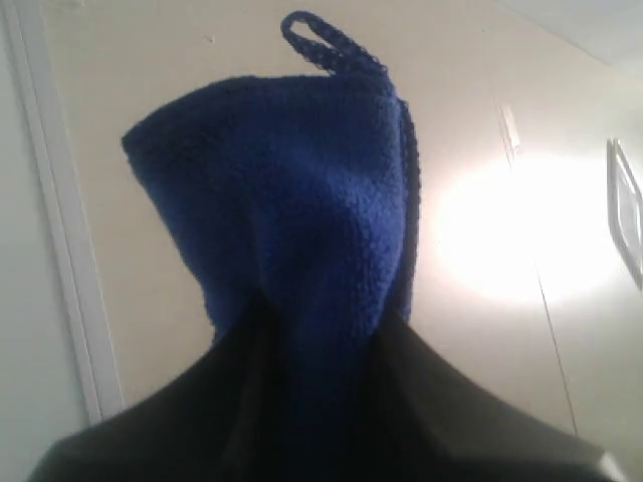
The image puts the spot at x=55, y=267 at a depth of 8 in.
The front-to-back separation from the spot at x=31, y=171 back to the spot at x=571, y=389 is 14 in.
Relative to the camera, the spot at x=85, y=313 sits at a depth of 8 in.
The distance separating the spot at x=31, y=171 and the spot at x=92, y=320 is roughly 3 in.
Between the spot at x=571, y=389 and the spot at x=85, y=313, the distance is 21 in.
Measured from the camera, the spot at x=32, y=458 is 7 in away.
